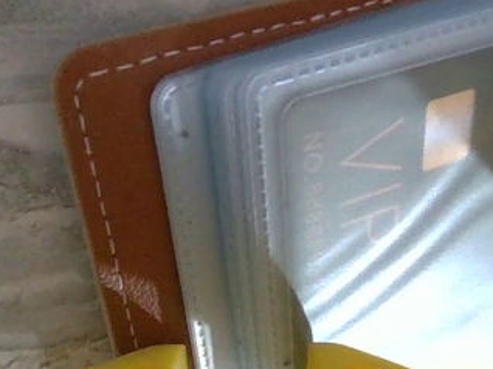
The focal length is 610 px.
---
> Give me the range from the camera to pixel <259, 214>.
Around 79 millimetres.
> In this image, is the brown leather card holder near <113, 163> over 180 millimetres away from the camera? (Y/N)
N.
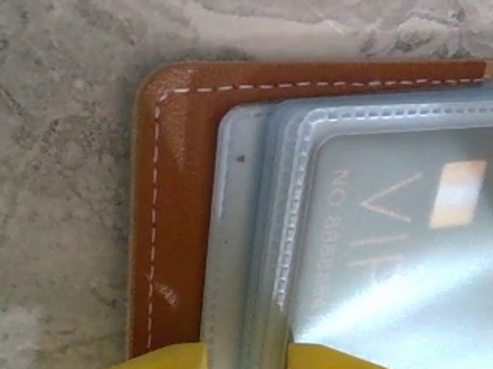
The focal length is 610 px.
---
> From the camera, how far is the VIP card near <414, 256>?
Around 99 millimetres.
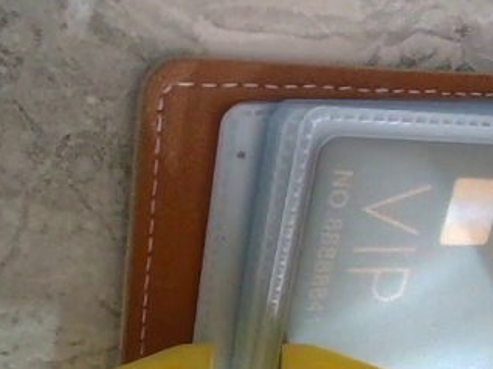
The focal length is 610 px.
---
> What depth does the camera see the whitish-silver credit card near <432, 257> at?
Around 95 millimetres.
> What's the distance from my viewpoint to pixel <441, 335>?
Around 103 millimetres.
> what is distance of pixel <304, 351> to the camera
Around 86 millimetres.
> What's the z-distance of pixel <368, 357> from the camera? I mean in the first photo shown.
Around 85 millimetres.
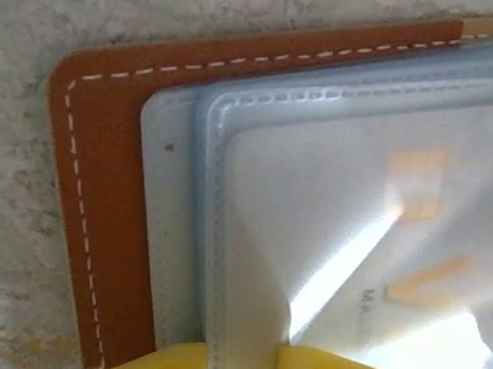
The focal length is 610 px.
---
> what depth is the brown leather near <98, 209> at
Around 80 millimetres.
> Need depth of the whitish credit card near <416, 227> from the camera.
Around 89 millimetres.
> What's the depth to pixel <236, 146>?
Around 77 millimetres.
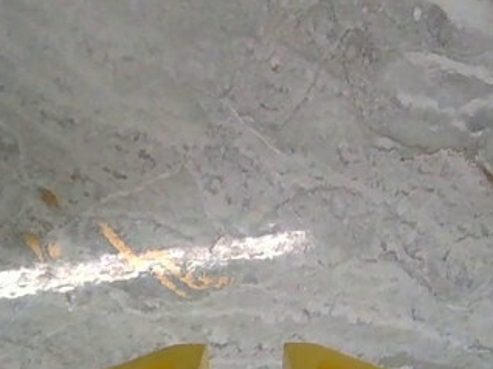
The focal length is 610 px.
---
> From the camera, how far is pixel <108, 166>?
Around 115 millimetres.
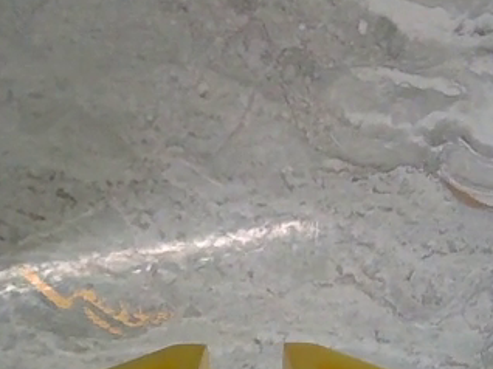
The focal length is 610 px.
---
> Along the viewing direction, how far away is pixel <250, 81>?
Around 120 millimetres.
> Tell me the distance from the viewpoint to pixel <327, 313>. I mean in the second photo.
Around 97 millimetres.
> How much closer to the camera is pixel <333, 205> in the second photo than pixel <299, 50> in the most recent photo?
33 millimetres.
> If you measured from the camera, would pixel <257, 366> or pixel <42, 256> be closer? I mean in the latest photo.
Pixel <42, 256>.
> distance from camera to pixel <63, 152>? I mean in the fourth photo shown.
Around 76 millimetres.
